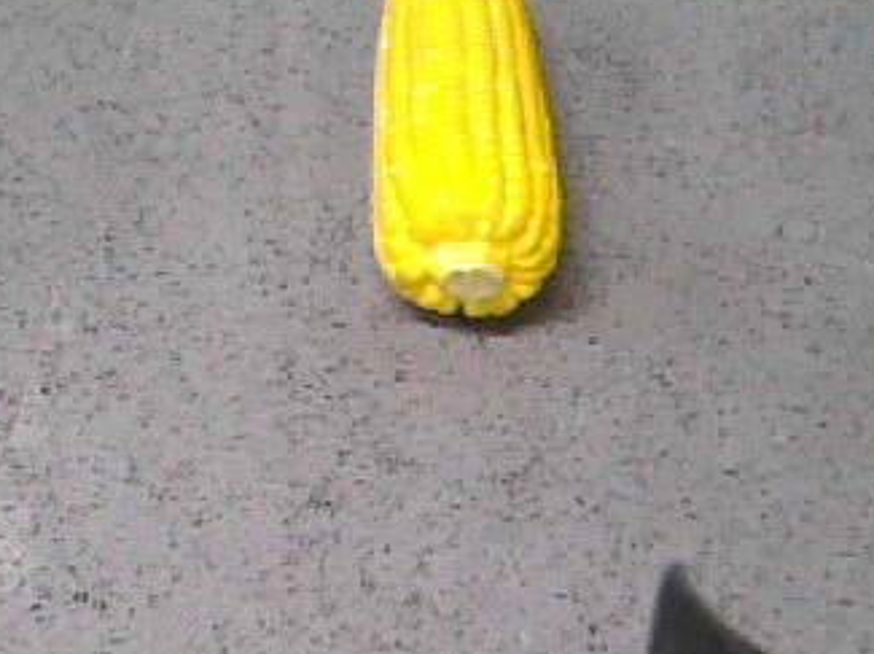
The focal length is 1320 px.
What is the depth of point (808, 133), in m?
0.425
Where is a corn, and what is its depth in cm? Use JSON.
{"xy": [466, 170], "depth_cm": 35.1}
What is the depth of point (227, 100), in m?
0.445
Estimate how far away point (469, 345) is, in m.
0.371
